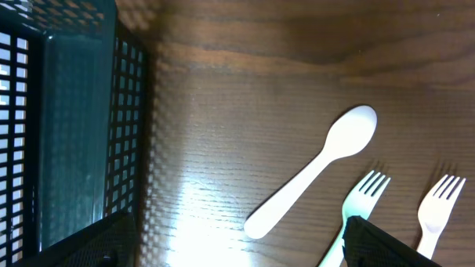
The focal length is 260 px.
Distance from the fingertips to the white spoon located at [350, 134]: 0.169 meters.
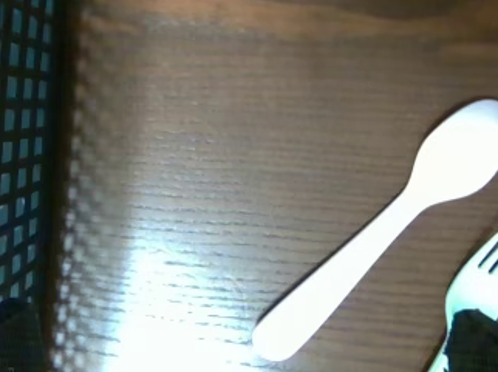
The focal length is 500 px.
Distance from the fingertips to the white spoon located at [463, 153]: 0.170 meters.
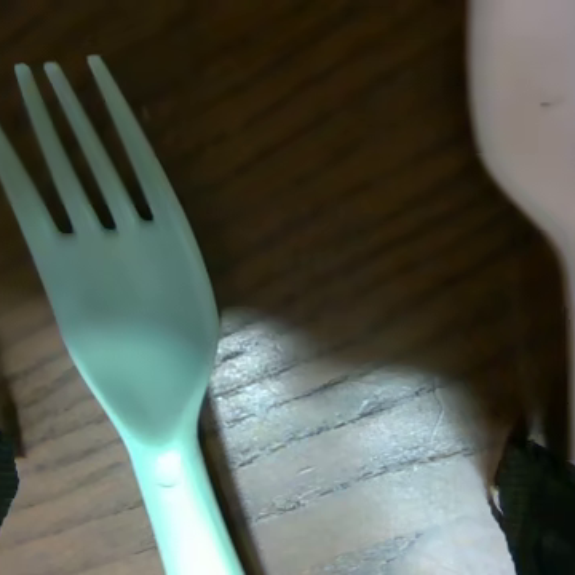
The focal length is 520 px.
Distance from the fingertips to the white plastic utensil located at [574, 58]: 0.081 meters.
